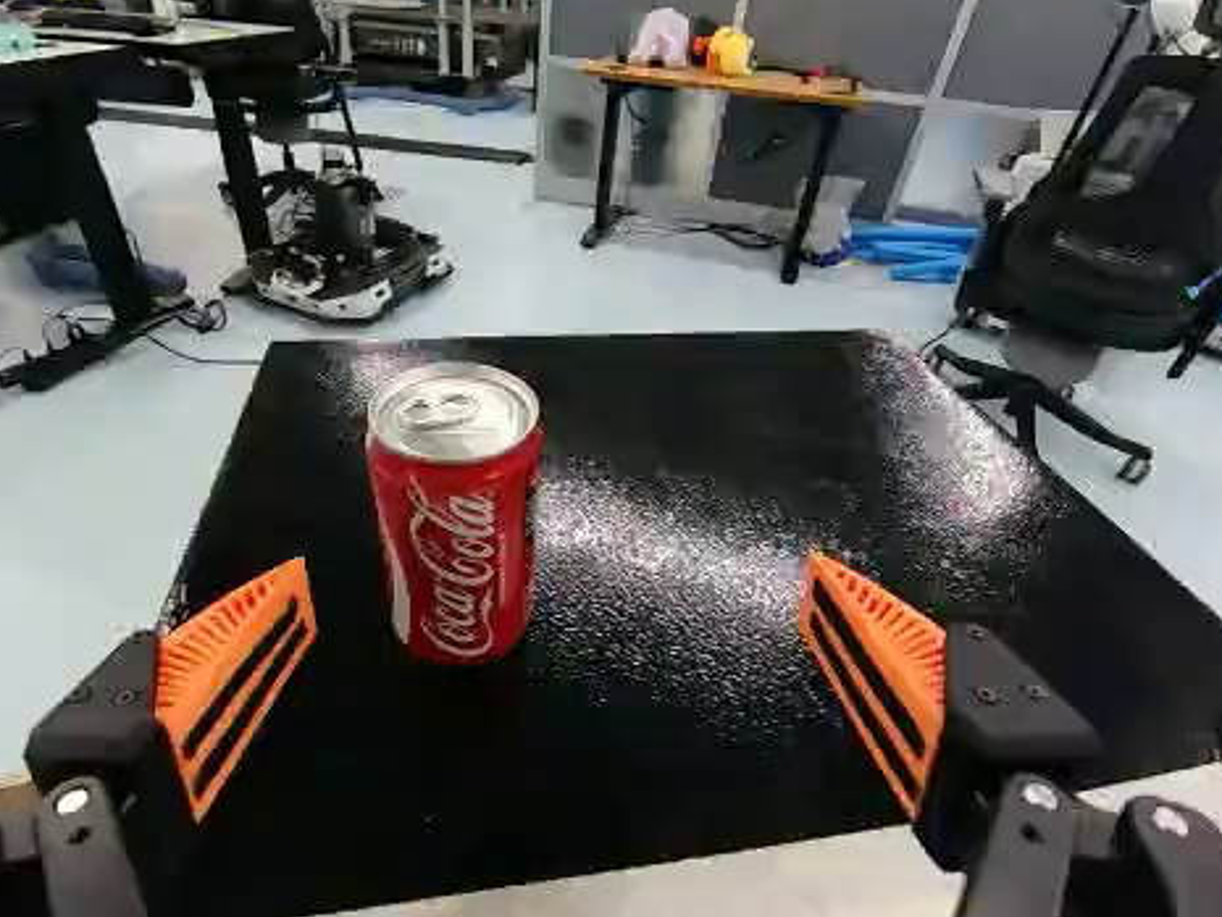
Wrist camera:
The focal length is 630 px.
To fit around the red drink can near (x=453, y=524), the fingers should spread 53 millimeters.
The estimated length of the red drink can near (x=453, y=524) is 116 millimeters.
